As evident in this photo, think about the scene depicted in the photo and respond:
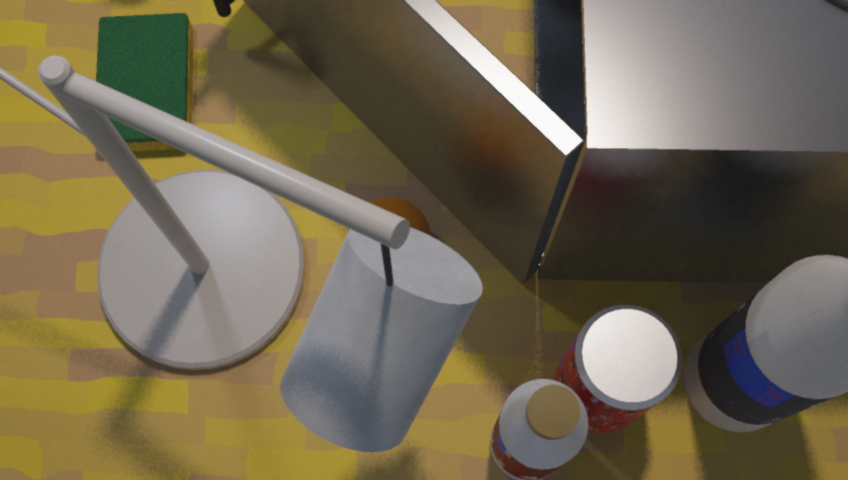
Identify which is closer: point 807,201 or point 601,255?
point 807,201

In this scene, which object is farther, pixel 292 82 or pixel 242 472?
pixel 292 82

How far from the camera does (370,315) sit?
0.463m

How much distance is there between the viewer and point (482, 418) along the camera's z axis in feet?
2.388

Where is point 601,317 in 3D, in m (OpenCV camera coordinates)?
(0.110, 0.048, 0.626)

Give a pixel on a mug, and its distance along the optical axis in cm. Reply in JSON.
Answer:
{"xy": [378, 340], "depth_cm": 46.6}

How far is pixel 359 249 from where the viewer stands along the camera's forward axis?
0.471m

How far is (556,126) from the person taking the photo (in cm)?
52.6

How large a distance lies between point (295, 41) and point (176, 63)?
0.312 ft

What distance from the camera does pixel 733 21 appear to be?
54.5 centimetres

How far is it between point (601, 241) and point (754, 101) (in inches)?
6.60

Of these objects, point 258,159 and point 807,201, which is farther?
point 807,201

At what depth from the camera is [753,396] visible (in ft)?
2.047

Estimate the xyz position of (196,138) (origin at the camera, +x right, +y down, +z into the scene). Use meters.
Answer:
(-0.095, -0.042, 0.420)

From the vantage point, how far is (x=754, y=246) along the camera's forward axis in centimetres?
67.3

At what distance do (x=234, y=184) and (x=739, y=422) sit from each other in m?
0.406

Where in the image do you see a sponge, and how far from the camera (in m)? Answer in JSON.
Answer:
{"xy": [148, 67], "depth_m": 0.789}

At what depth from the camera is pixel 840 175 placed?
21.70 inches

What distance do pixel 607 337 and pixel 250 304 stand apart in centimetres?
26.9
